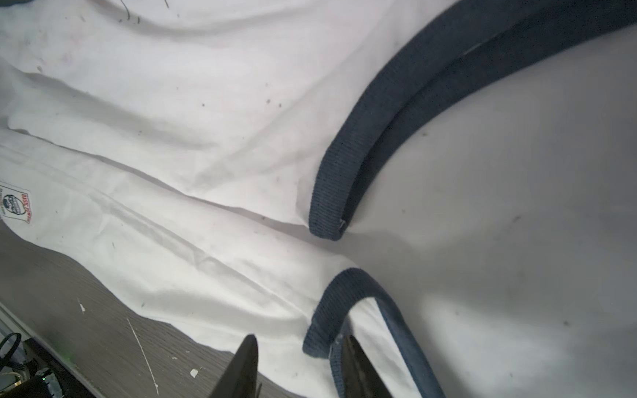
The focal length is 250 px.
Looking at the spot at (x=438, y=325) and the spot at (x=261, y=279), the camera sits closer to the spot at (x=438, y=325).
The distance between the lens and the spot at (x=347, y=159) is 116 millimeters.
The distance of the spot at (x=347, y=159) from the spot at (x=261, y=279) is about 88 millimeters.
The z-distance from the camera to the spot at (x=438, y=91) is 106 millimeters.
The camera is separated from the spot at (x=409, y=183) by 117 millimeters.
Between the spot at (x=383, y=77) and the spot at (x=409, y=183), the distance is 45 millimeters.
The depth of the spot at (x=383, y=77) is 106 millimeters.
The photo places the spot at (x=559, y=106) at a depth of 94 millimeters.
